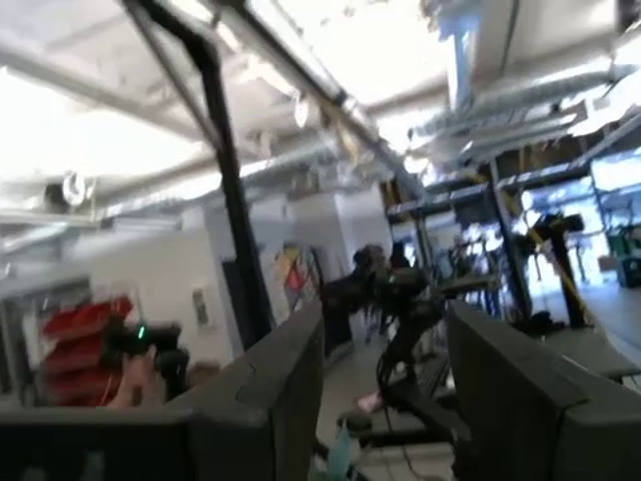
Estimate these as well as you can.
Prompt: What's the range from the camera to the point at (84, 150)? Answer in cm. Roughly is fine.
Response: 415 cm

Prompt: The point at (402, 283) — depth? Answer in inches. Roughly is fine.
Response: 33 in

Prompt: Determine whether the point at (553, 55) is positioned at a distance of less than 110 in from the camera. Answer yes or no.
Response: no

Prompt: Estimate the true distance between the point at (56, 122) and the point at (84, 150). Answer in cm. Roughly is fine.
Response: 60 cm

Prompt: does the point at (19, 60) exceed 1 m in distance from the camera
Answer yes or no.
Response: yes

